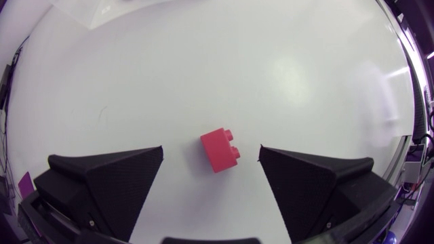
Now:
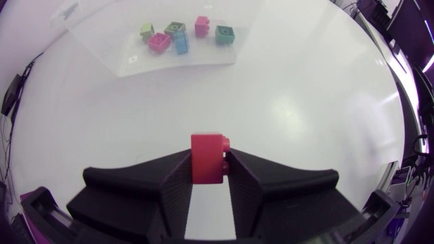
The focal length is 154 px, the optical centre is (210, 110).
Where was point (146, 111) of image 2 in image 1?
[113, 56]
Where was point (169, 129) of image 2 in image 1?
[135, 72]
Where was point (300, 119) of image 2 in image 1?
[308, 59]
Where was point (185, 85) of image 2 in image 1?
[158, 21]
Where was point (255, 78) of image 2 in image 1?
[247, 9]
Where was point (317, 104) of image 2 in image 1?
[326, 45]
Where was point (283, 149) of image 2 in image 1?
[287, 94]
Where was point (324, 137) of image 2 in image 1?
[338, 87]
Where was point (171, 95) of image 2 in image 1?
[141, 34]
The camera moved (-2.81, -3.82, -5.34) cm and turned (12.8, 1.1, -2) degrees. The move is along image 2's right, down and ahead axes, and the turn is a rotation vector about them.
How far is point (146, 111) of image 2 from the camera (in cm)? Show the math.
In image 1: (113, 56)
Lens distortion: too large to triangulate
Estimated depth ≈ 22.6 cm
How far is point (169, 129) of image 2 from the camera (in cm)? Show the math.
In image 1: (135, 72)
Lens distortion: too large to triangulate
Estimated depth ≈ 21.6 cm
